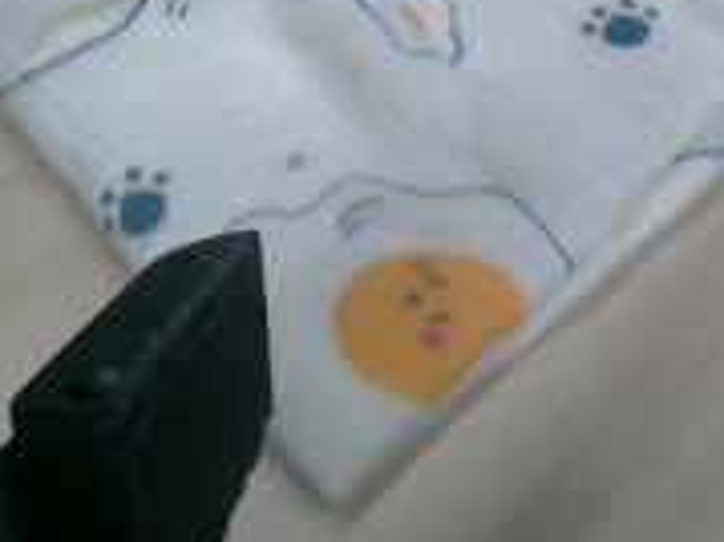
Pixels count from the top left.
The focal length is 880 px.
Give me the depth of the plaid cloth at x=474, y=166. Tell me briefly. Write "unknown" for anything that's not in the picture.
unknown
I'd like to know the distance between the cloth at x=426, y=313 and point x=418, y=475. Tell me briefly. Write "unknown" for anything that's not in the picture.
That's roughly 3.0 cm.
